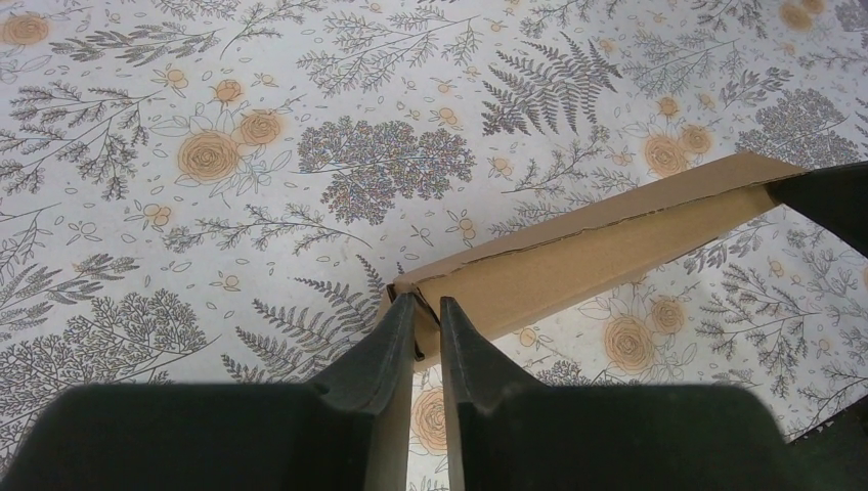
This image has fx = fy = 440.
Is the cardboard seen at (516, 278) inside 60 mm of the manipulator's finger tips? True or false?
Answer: true
